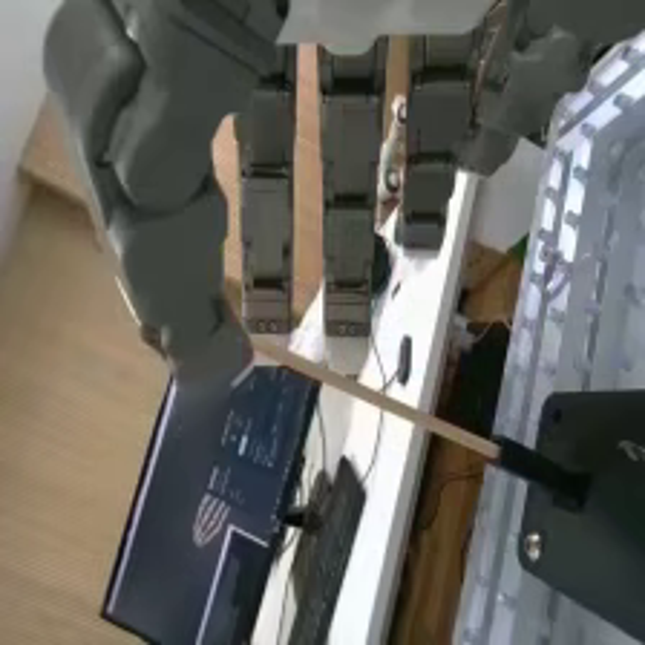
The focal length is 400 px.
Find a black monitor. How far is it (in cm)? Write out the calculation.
Pixel: (217, 482)
Edge pixels: (139, 482), (280, 524)
Size in pixels = sqrt((280 - 139)**2 + (524 - 482)**2) = 147 px
Real size ~ 31.7 cm
Distance from the camera = focal length * real size / size in pixels = 400 * 31.7 / 147 = 86.3 cm
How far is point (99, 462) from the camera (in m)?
2.333
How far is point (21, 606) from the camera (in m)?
2.202
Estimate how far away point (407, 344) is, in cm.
64.4
